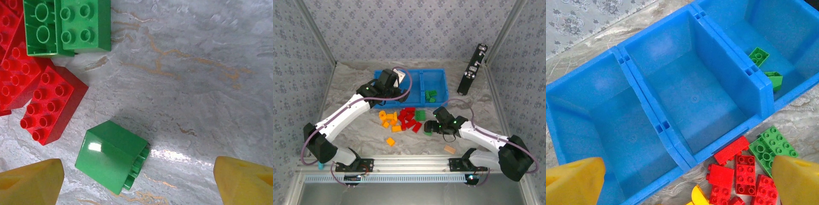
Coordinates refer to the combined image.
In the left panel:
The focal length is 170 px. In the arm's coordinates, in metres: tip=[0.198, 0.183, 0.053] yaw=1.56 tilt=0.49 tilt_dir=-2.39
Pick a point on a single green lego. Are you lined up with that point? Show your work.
Single green lego: pixel (111, 156)
Spot straight below the gripper: (156, 143)
Gap right in the image ≈ -0.022 m
Gap up in the image ≈ 0.000 m
Image right, in the arm's axes = (cos(yaw), sin(yaw)) = (cos(1.56), sin(1.56)) = (0.011, 1.000)
Image up, in the arm's axes = (-sin(yaw), cos(yaw)) = (-1.000, 0.011)
Move = gap right · image right + gap up · image up = -0.022 · (0.011, 1.000) + 0.000 · (-1.000, 0.011) = (0.000, -0.022) m
Goal = tip + move = (0.198, 0.183) + (0.000, -0.022) = (0.198, 0.161) m
Distance to move = √(0.000² + (-0.022)²) = 0.022 m
Lined up (within 0.02 m)? 0.022 ≥ 0.02, so no
